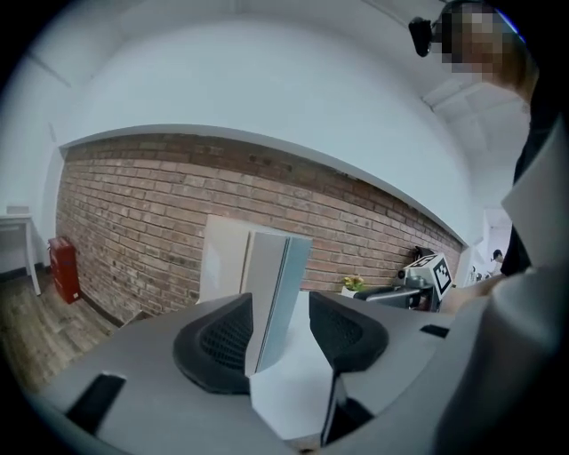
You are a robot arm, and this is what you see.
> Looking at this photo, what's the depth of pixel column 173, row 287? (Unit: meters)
0.591
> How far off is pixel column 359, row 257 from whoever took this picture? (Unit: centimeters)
74.4
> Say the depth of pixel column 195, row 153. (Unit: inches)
22.8
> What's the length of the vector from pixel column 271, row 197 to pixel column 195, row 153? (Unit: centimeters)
47.2
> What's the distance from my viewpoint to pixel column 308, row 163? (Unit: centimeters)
66.6
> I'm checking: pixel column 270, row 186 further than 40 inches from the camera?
No.
